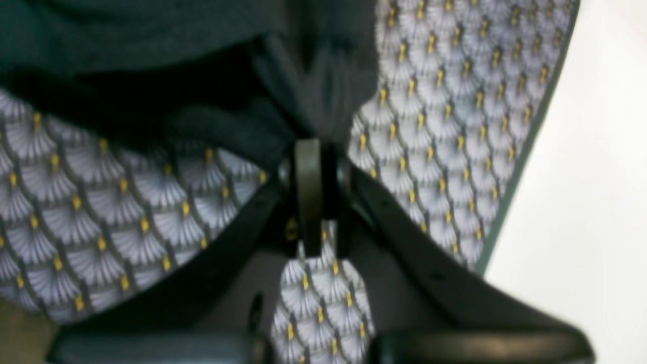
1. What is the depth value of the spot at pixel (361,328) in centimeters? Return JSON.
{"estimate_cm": 22.5}
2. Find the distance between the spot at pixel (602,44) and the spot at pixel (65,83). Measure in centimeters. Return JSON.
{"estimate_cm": 44.2}
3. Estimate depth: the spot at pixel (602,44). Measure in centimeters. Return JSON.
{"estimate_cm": 26.9}
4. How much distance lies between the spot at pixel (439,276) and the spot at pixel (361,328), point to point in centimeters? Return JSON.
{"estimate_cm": 19.5}
